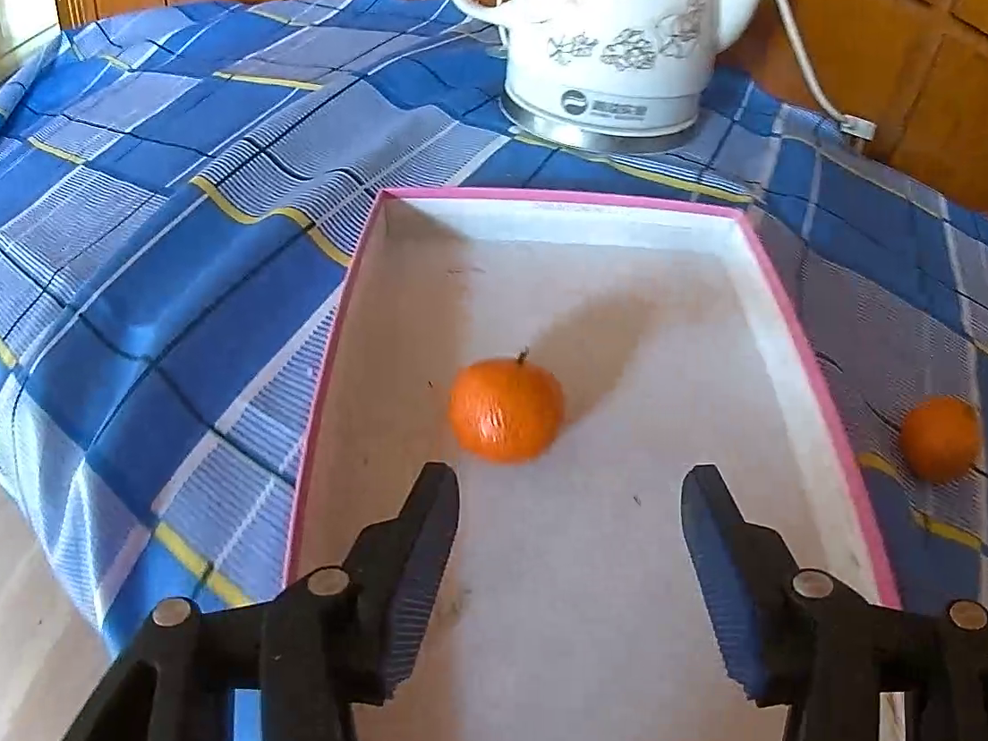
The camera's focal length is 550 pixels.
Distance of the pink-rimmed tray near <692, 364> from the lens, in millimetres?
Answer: 236
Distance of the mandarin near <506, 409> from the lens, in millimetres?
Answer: 171
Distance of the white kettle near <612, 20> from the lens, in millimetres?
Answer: 292
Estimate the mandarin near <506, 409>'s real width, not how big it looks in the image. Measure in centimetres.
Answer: 3.9
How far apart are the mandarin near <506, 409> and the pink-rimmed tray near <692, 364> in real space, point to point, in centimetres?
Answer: 9.8
